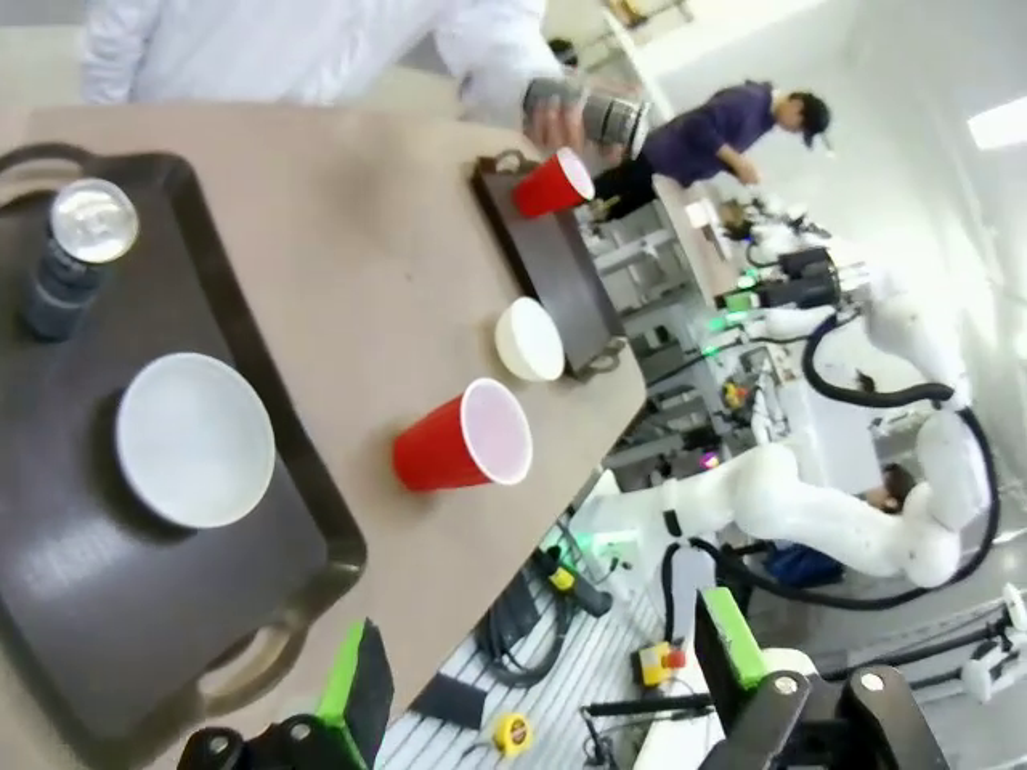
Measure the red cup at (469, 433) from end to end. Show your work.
Physical span ≈ 12.5 cm
Edge pixels: (397, 438), (528, 430)
Span in the image = √((528 - 397)² + (438 - 430)²) = 131 px
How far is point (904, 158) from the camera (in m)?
3.580
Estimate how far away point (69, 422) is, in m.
0.299
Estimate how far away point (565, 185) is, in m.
0.880
